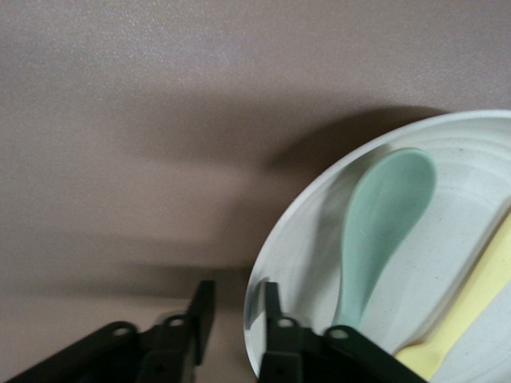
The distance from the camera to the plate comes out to 0.149 metres.
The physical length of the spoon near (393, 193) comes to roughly 0.076 metres.
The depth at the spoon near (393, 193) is 0.146 metres.
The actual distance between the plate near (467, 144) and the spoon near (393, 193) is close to 0.045 metres.
